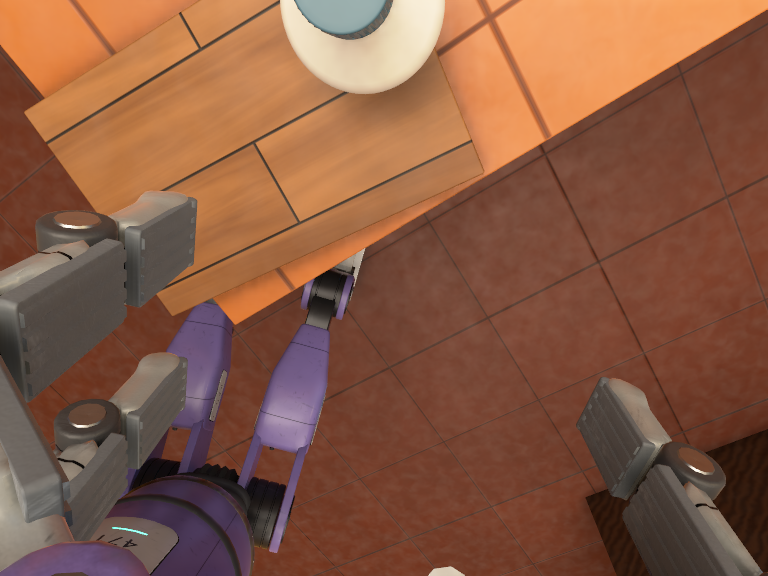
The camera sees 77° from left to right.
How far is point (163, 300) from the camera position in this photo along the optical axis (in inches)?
19.12

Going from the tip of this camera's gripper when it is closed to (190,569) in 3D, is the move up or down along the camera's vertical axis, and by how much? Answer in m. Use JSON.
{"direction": "down", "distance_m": 0.259}

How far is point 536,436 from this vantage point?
5.482 feet

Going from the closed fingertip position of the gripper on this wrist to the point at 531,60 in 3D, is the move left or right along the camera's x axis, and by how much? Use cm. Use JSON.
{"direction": "right", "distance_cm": 11.8}

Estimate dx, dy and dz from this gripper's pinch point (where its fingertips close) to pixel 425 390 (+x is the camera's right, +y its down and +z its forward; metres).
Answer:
(0.137, 0.323, 1.467)

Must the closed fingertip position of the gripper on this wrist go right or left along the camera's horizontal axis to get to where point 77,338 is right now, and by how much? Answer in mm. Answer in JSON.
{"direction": "left", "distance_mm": 62}

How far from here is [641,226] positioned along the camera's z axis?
53.16 inches

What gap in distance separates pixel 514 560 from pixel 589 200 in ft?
4.801

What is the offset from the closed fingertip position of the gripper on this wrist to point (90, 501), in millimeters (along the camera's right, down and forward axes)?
(-71, 28, -40)

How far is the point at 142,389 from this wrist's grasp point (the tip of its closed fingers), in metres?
0.074

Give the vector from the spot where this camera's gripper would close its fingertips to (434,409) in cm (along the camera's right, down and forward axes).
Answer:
(17.0, 39.4, 149.7)

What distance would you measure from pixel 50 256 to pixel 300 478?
1.891 m

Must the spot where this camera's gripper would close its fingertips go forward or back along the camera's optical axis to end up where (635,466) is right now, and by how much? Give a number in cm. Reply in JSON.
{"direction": "back", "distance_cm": 2.5}

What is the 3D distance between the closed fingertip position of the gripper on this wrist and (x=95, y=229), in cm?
8.9

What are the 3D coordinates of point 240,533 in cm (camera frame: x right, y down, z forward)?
(-18.9, 32.4, 63.5)

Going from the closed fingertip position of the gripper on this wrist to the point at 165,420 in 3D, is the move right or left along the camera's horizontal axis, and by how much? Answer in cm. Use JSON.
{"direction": "left", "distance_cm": 7.0}

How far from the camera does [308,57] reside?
25.0 cm

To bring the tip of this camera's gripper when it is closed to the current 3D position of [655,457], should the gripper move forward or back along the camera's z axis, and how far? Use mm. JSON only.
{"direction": "back", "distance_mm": 25}

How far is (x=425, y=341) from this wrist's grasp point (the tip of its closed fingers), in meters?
1.403

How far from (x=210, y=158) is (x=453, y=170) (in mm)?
213
